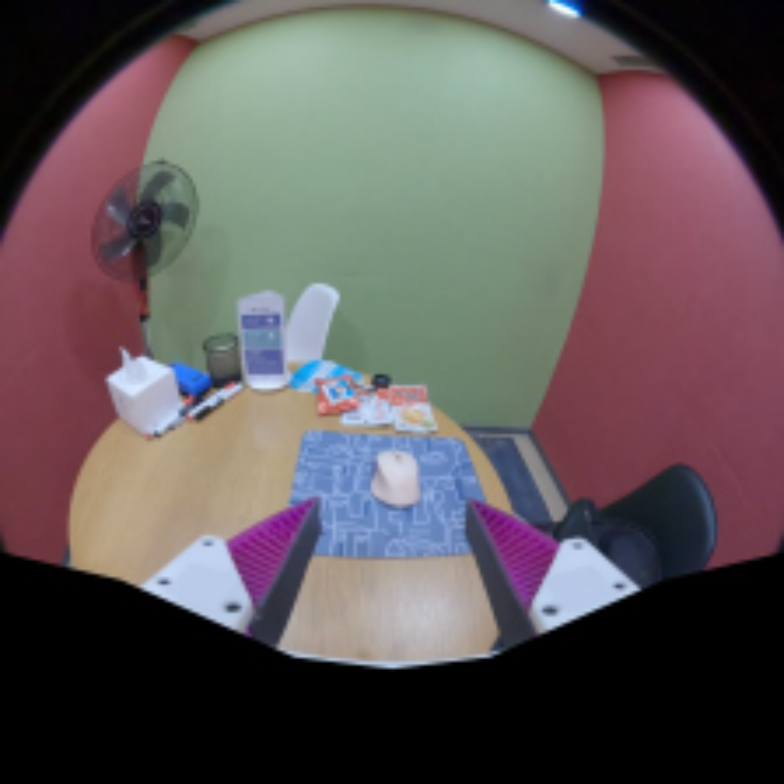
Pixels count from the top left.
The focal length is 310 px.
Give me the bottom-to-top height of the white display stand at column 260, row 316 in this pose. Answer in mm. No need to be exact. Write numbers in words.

one hundred ninety millimetres

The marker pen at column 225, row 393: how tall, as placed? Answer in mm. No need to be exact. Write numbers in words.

sixteen millimetres

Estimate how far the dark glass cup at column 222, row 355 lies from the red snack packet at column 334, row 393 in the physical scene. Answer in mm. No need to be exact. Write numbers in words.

two hundred sixty-eight millimetres

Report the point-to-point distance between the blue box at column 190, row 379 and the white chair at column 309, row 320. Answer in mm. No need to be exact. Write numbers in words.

five hundred eighty-four millimetres

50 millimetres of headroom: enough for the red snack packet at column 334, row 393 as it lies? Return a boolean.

true

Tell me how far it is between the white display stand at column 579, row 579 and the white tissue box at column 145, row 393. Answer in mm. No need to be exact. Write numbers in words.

six hundred twenty-six millimetres

